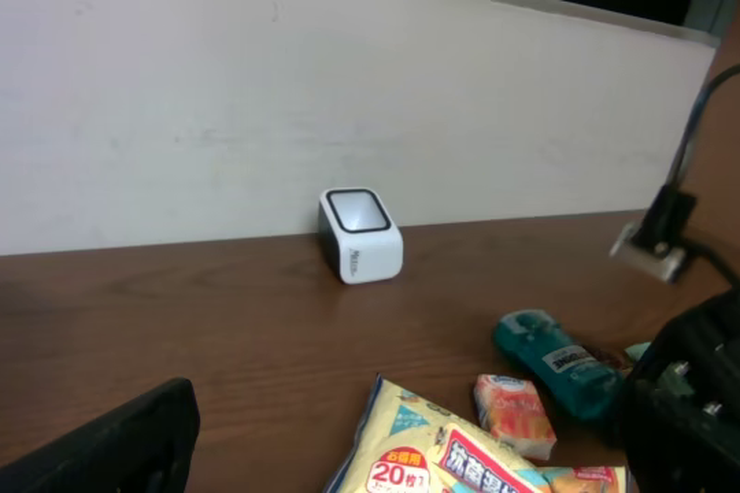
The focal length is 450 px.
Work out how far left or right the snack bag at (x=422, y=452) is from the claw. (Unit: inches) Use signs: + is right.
+0.4
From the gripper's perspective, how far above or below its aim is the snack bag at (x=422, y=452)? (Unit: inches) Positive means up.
-7.1
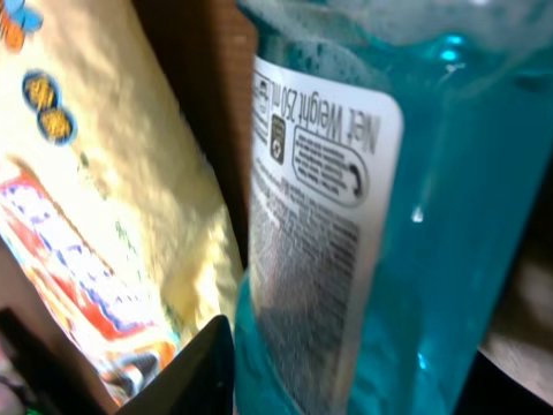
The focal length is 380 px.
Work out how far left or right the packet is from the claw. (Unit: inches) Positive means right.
-2.7
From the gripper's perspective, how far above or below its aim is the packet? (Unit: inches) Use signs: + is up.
+1.4
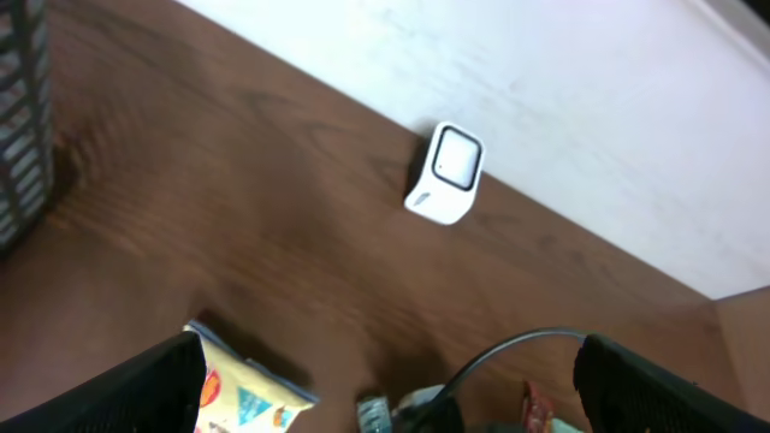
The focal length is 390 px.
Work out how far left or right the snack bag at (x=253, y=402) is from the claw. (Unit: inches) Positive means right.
-4.4
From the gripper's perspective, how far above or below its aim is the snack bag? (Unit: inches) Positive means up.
-8.2
